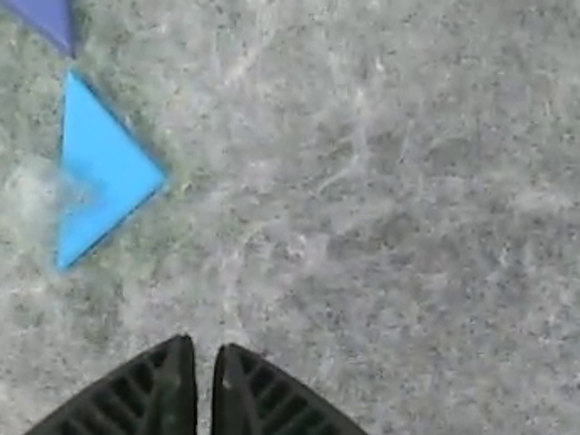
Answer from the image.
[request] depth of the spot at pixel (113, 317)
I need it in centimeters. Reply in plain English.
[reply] It's 18.7 cm away.
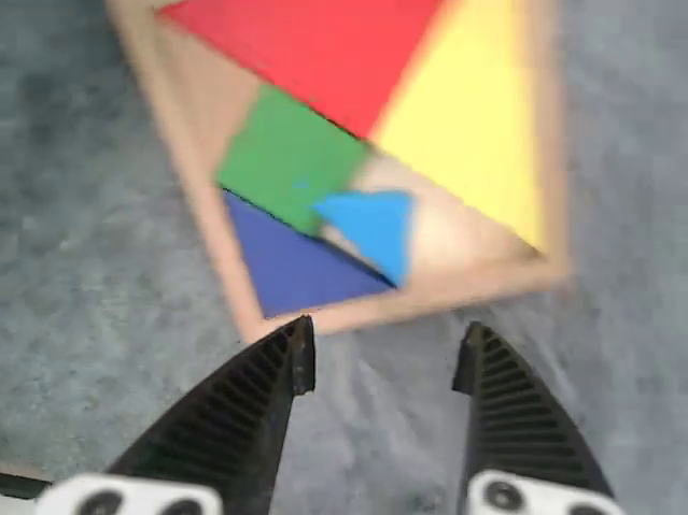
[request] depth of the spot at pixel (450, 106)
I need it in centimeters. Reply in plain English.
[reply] It's 15.5 cm away.
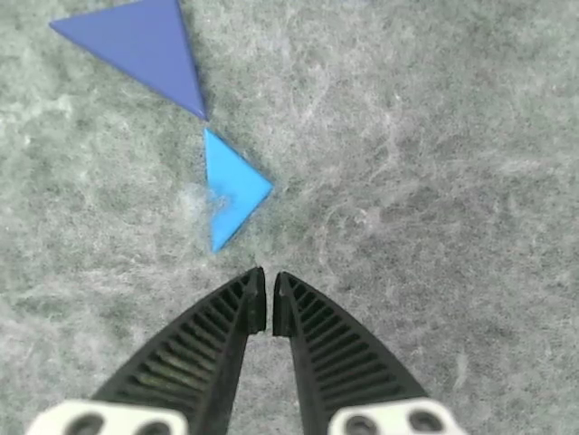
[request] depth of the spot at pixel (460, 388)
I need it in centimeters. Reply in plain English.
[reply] It's 16.5 cm away.
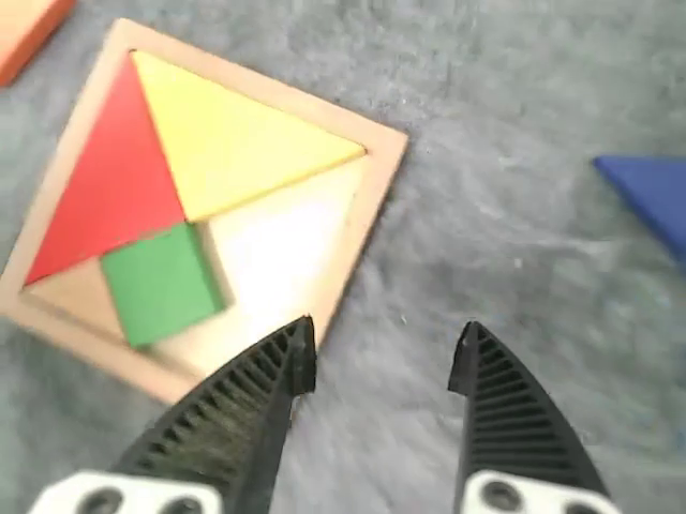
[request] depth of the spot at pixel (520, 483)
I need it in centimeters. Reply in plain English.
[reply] It's 7.4 cm away.
